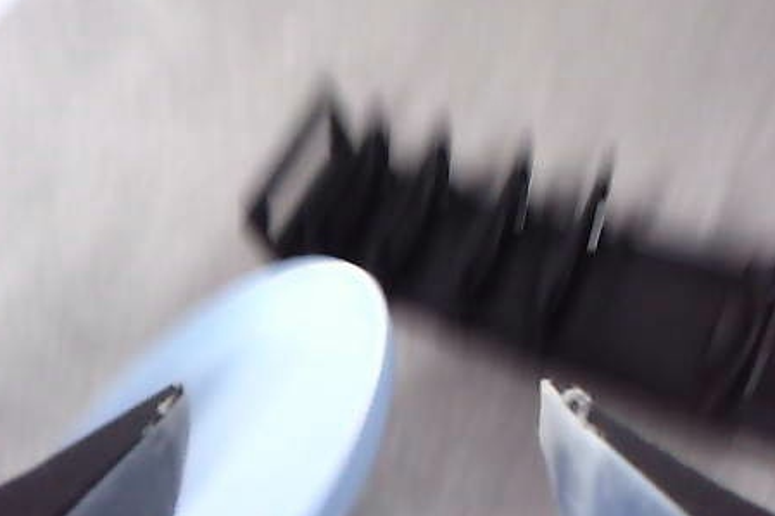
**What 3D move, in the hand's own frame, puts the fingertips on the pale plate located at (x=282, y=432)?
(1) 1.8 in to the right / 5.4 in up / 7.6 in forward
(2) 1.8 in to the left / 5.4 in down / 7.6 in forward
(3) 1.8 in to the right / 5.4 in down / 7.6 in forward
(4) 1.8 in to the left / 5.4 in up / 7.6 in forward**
2

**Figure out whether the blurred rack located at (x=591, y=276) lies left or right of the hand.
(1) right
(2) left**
1

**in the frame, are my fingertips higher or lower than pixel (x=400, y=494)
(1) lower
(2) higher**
2

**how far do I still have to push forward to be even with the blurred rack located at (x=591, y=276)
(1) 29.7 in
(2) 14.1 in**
2

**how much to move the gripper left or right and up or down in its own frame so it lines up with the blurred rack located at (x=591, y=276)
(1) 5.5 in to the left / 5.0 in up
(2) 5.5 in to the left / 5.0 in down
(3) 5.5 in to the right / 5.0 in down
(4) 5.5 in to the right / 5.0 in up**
3

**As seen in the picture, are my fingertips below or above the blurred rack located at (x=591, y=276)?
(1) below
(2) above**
1

